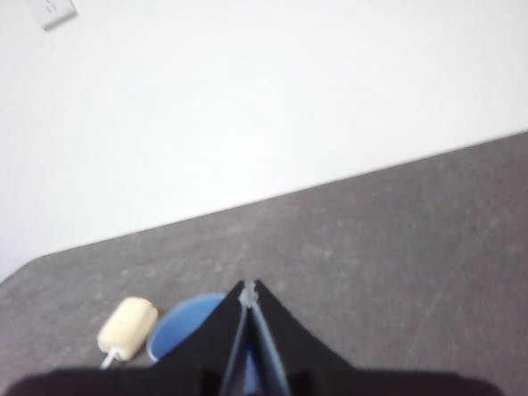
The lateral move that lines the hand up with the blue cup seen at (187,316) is 2.3 in to the left.
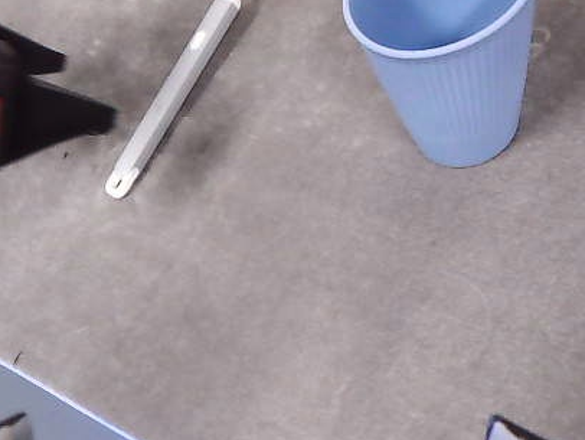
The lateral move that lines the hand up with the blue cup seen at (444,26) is 3.8 in to the right.
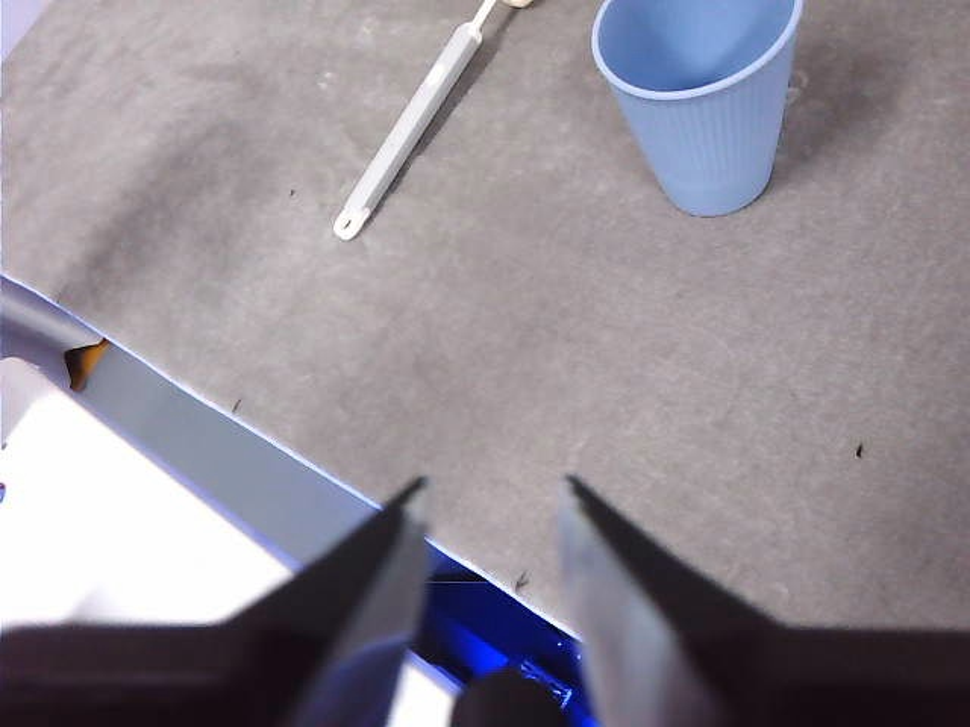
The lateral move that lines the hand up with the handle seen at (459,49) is 0.9 in to the left.
